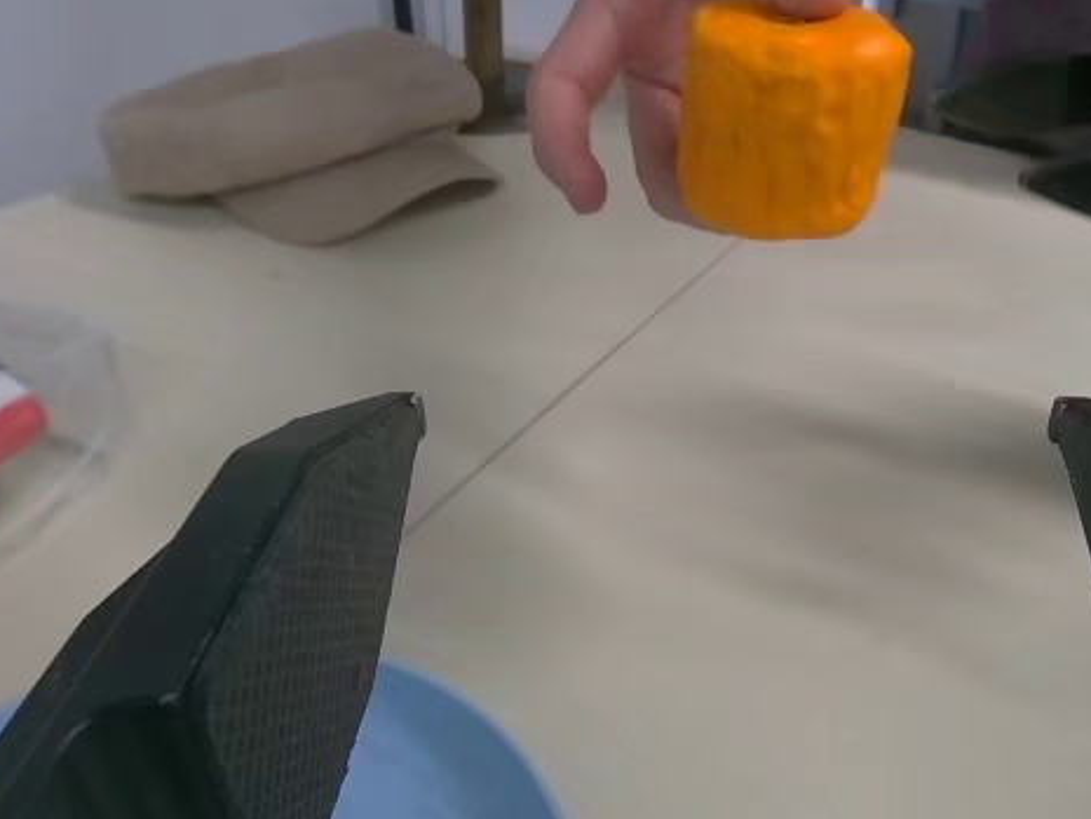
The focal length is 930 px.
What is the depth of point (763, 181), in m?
0.23
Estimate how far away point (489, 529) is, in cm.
33.4
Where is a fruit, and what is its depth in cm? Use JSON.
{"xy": [791, 116], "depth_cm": 22.2}
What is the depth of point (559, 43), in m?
0.28
